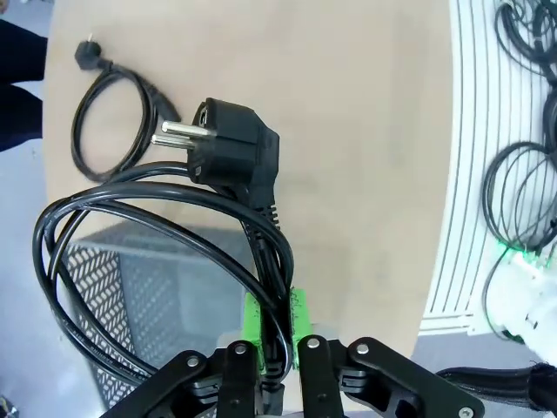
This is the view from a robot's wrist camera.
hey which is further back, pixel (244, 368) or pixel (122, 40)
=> pixel (122, 40)
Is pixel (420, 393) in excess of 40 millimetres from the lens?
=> yes
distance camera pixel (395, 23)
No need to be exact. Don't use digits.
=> three hundred twenty-two millimetres
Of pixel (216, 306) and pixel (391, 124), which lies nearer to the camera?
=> pixel (391, 124)
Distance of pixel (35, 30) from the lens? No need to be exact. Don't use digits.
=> one thousand forty-one millimetres
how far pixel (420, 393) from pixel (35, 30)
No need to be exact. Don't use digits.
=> one thousand eight hundred seventy-five millimetres
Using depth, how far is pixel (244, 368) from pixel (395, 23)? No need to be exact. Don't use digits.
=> three hundred ninety-eight millimetres
